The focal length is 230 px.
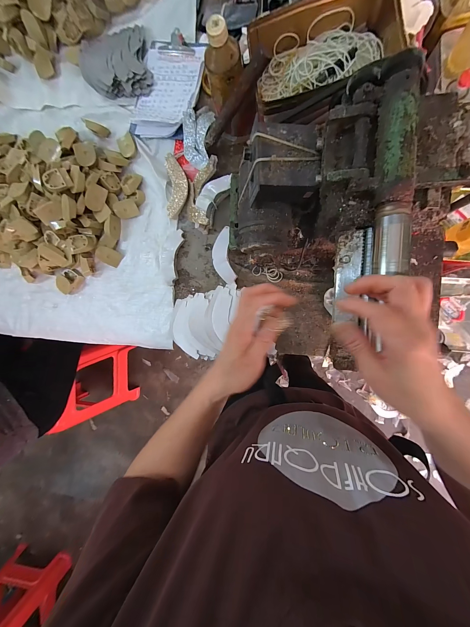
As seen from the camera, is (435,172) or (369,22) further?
(369,22)

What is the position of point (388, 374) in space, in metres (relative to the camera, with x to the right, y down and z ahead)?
(0.126, 0.050, 0.191)

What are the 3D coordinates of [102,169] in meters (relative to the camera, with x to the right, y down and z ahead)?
(-0.319, -0.346, 0.561)

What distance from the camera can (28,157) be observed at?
1.922 ft

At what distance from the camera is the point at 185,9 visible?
1.748 feet

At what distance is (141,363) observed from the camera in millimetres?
1320

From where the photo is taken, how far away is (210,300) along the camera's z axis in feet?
1.63

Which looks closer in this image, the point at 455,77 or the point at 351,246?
the point at 351,246

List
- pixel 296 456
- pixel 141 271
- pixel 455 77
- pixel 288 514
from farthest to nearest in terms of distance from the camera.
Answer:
1. pixel 455 77
2. pixel 141 271
3. pixel 296 456
4. pixel 288 514

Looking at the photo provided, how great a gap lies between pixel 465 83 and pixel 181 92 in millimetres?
916

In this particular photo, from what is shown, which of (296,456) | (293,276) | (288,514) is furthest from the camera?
(293,276)

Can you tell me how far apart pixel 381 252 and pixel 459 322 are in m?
0.78

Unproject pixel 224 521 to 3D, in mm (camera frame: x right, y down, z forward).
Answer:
(-8, 158, 178)

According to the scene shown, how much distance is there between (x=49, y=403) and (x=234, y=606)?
93.8 cm

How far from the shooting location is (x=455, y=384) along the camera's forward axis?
111.3cm

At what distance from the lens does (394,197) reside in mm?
250

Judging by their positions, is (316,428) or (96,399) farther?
(96,399)

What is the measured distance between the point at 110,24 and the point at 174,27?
7.29 inches

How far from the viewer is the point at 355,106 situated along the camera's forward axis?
0.27 m

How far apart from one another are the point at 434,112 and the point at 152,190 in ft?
1.75

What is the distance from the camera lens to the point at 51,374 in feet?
2.67

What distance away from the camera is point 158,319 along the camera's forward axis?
0.58 m

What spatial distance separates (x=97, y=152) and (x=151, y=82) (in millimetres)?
206
